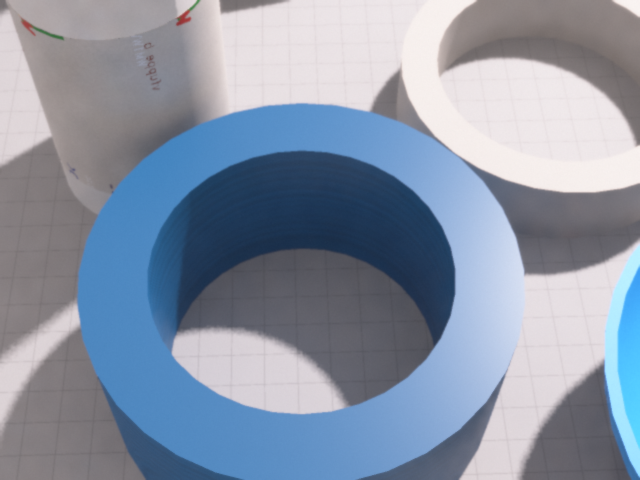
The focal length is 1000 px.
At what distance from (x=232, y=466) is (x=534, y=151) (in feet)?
0.534

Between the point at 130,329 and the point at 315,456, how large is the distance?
5.4 centimetres

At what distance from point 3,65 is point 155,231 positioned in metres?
0.132

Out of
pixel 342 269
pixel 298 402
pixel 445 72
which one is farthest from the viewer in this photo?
pixel 445 72

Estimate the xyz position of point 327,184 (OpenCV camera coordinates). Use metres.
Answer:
(0.002, -0.015, 0.280)

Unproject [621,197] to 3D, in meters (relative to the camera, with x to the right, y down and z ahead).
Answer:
(0.089, -0.013, 0.296)

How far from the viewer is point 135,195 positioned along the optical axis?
0.259 meters

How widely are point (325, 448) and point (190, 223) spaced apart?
3.10 inches

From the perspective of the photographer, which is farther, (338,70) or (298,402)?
(338,70)

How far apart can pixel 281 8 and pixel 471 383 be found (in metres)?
0.186

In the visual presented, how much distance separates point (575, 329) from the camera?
0.961ft

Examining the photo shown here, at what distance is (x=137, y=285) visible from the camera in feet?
0.802

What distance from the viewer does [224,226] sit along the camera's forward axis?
0.934 feet

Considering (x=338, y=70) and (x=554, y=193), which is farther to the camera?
(x=338, y=70)

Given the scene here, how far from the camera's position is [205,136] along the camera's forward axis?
0.271 m

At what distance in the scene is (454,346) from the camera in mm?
235

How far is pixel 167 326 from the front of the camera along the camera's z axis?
278 millimetres

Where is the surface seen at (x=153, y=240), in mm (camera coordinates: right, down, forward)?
(-42, 0, 252)

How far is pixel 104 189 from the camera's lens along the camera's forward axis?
0.300 m

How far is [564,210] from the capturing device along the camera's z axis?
0.298 m

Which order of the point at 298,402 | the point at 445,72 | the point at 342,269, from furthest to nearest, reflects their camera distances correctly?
the point at 445,72 → the point at 342,269 → the point at 298,402
